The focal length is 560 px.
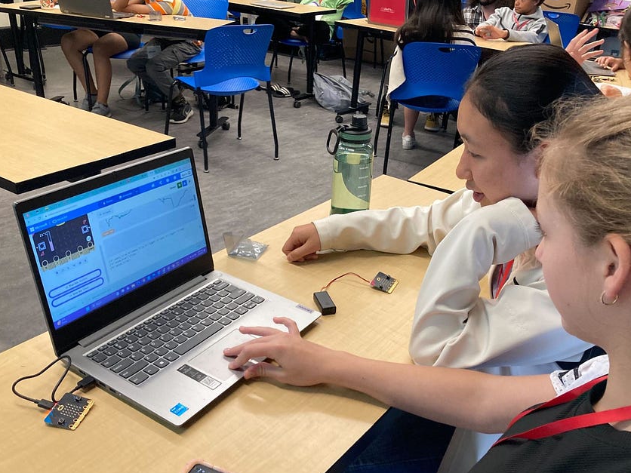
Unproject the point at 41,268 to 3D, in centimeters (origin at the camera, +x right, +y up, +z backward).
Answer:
(-38, -5, -80)

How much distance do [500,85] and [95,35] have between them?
166 inches

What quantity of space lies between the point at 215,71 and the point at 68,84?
2438 millimetres

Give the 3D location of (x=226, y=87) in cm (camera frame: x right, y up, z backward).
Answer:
(-54, 91, -346)

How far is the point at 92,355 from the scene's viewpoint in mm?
874

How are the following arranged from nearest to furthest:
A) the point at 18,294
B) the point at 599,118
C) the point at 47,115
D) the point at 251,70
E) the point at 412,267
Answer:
the point at 599,118
the point at 412,267
the point at 47,115
the point at 18,294
the point at 251,70

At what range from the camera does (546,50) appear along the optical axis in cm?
100

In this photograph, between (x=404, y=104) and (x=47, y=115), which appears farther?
(x=404, y=104)

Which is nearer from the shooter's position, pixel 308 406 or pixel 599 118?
pixel 599 118

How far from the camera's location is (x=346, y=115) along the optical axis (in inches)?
190

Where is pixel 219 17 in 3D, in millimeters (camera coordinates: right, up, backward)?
(-793, 1807, -4669)

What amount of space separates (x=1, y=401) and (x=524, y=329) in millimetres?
766

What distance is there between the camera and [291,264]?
1.22 metres

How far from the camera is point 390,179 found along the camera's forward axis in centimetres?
169

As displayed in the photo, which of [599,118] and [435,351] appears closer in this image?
[599,118]

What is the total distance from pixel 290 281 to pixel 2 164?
0.90 metres

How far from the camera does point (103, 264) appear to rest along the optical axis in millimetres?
893

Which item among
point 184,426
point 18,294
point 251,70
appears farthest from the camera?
point 251,70

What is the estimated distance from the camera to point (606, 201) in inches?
20.5

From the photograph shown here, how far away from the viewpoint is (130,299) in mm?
948

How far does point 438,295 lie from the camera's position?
894mm

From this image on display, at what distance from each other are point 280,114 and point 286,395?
163 inches

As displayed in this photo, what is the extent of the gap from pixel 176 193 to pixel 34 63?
386cm
